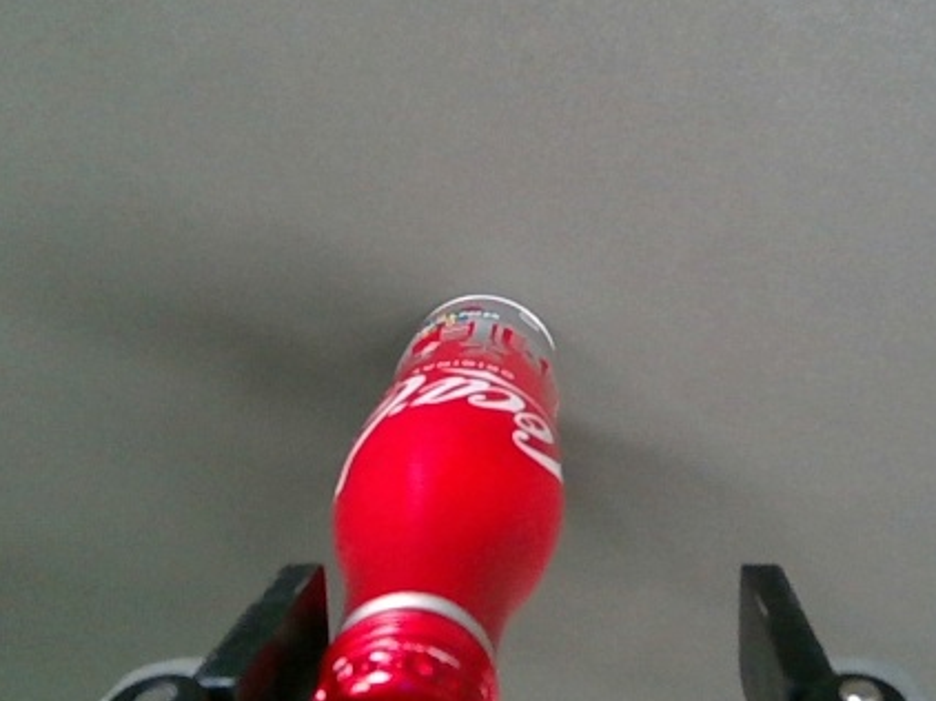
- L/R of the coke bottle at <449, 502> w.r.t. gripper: left
